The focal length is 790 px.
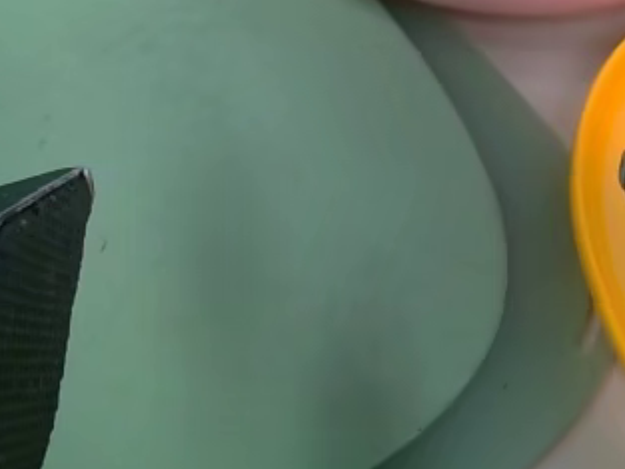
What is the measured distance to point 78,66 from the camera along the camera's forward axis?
0.216 metres

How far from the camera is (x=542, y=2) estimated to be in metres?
0.216

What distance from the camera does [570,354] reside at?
179 mm

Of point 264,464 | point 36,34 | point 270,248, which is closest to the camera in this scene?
point 264,464

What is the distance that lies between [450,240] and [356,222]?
0.075 feet

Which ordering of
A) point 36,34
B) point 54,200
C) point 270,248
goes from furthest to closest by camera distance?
point 36,34
point 270,248
point 54,200

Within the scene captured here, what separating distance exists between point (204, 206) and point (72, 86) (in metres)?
0.055

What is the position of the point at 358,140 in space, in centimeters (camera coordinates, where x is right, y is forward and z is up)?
(1.2, 20.8, 2.5)

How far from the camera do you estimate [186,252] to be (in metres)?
0.185

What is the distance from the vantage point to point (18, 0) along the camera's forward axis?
0.747 ft

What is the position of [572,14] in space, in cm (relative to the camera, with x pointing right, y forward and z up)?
(8.0, 24.0, 6.8)

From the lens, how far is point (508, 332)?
18.1 cm

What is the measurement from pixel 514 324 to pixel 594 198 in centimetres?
3.5

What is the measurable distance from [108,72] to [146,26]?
0.021 meters

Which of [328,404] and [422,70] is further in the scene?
[422,70]

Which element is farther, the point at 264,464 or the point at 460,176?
the point at 460,176

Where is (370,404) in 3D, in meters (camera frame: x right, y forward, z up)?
(0.012, 0.168, -0.035)

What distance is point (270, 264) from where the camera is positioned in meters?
0.185

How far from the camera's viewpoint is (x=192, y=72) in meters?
0.217

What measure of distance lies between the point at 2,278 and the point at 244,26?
0.170 metres

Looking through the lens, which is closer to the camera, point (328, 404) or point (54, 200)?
point (54, 200)

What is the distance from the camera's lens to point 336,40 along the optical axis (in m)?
0.227
